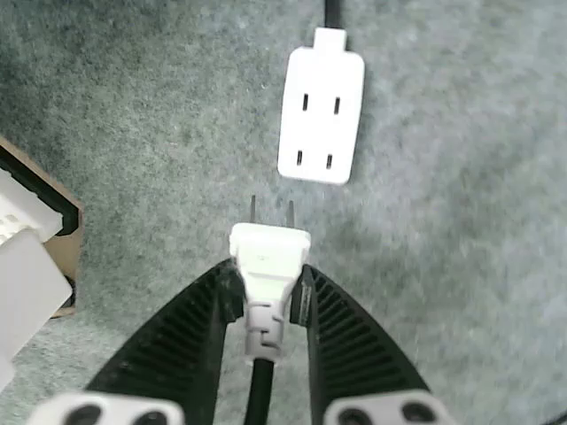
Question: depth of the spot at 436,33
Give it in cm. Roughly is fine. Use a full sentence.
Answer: The distance from the camera to the spot at 436,33 is 15 centimeters.

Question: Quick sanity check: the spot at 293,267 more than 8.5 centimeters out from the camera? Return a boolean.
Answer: True

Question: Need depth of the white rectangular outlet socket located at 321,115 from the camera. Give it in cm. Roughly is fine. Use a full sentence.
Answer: In this image, the depth of the white rectangular outlet socket located at 321,115 is roughly 15 centimeters.

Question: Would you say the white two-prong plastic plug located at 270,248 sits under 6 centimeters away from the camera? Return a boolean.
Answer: False

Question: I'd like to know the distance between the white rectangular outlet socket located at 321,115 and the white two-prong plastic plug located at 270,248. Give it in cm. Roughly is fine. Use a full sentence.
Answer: The white two-prong plastic plug located at 270,248 lies at a distance from the white rectangular outlet socket located at 321,115 of about 6 centimeters.

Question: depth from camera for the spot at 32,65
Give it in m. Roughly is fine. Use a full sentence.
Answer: The camera is separated from the spot at 32,65 by 0.18 meters.

